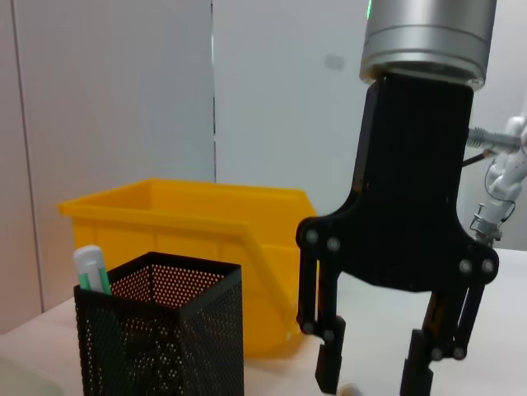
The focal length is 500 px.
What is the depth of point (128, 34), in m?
0.609
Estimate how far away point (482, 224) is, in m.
1.920
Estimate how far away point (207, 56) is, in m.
0.813
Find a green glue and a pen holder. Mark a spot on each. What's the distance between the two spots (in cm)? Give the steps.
Green glue: pixel (93, 271), depth: about 27.9 cm
Pen holder: pixel (165, 338), depth: about 26.2 cm
Difference in the image plane: about 5.4 cm
Depth difference = 27.9 - 26.2 = 1.7 cm
Straight-line distance = sqrt(difference in the image plane^2 + depth difference^2) = sqrt(5.4^2 + 1.7^2) = 5.7 cm
